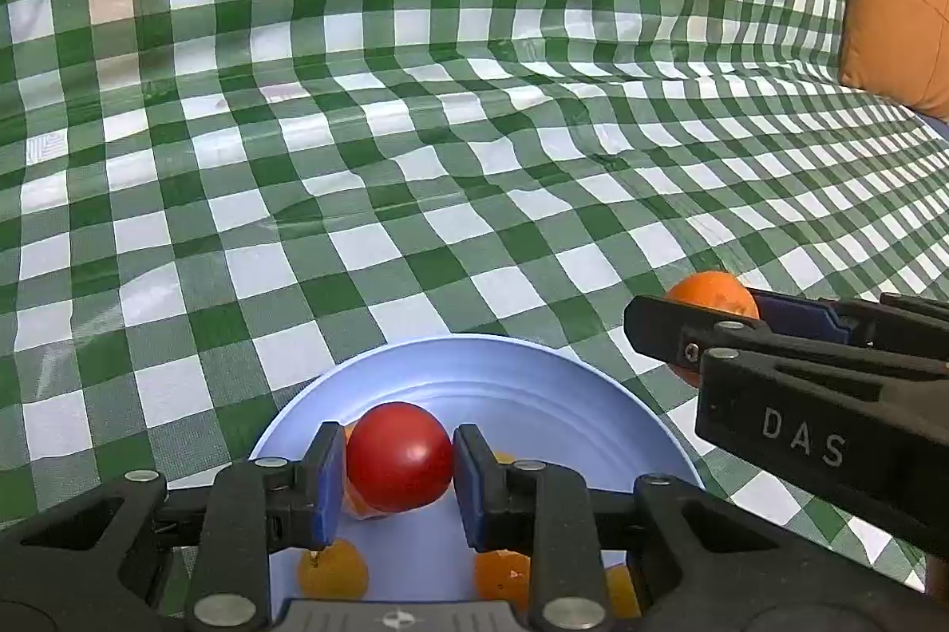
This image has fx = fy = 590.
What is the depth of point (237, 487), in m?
0.09
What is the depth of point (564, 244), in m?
0.36
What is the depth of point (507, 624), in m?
0.06
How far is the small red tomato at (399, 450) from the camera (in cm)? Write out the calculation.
Physical size: about 2.8 cm
Edge pixels: (399, 402), (399, 511)
Size in the image = 511 - 402 = 109 px
Distance = focal length * physical size / size in the image = 590 * 2.8 / 109 = 15.2 cm
